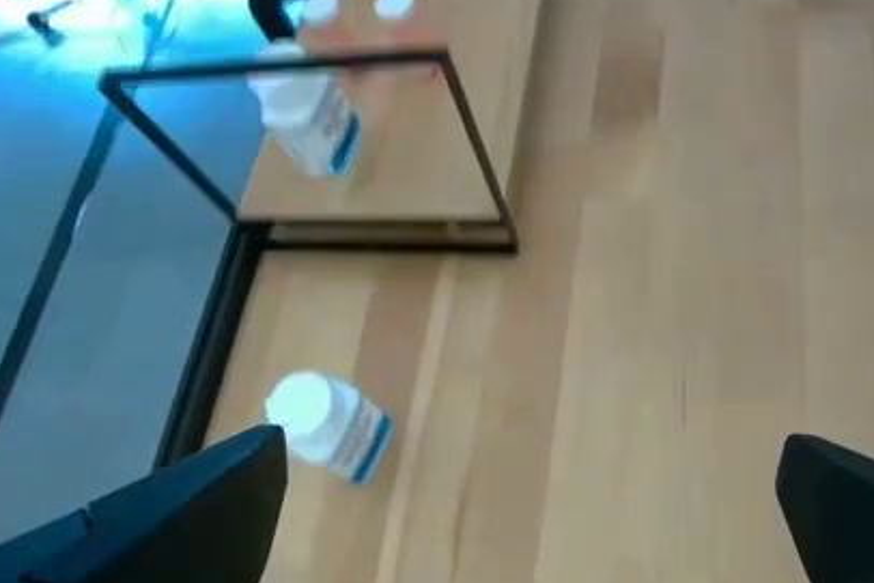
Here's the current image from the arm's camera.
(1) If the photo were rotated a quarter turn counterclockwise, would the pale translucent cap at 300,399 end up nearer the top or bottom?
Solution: bottom
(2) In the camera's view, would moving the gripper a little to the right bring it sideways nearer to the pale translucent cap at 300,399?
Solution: no
